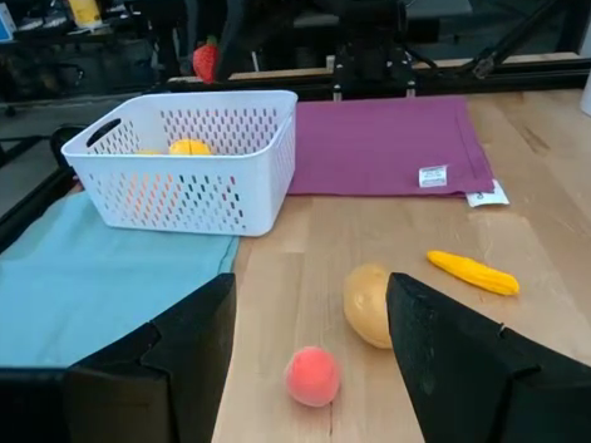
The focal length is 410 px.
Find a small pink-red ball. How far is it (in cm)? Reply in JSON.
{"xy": [314, 372], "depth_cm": 21.8}
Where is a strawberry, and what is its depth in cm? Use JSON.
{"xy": [205, 54], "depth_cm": 34.0}
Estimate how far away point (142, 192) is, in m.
0.34
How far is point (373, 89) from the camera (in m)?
0.58
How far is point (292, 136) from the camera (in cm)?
39.1
